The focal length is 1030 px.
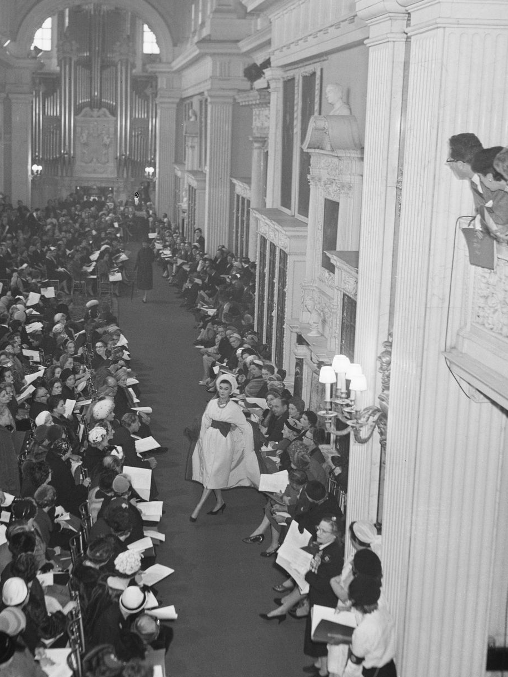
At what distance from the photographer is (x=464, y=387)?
6945 millimetres

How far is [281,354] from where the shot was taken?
674 inches

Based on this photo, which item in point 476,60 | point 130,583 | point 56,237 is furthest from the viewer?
point 56,237

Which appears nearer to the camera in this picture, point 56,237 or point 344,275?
point 344,275

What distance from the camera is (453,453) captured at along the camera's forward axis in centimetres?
702

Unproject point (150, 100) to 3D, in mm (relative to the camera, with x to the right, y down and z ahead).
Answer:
(-4827, -11064, 47710)

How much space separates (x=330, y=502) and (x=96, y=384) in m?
5.70

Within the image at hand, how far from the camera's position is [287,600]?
966 centimetres

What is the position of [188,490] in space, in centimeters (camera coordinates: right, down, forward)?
(-84, 193, 1310)

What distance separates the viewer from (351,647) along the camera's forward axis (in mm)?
7138

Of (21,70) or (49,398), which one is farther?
(21,70)

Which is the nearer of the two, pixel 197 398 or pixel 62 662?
pixel 62 662

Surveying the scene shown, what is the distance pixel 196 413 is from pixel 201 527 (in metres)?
4.96

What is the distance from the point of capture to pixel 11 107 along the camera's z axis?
41.6 metres

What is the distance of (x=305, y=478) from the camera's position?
10371 millimetres

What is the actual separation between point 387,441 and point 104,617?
8.04 ft

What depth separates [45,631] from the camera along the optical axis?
7.50m

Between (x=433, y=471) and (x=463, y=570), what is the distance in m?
0.76

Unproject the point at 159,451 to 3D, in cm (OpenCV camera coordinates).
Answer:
(-133, 159, 1452)

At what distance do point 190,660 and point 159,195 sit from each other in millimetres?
35166

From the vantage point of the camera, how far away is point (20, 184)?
4244 cm

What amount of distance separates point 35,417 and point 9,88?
3136 centimetres

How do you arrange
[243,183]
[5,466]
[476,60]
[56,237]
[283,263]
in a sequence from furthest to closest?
[56,237]
[243,183]
[283,263]
[5,466]
[476,60]
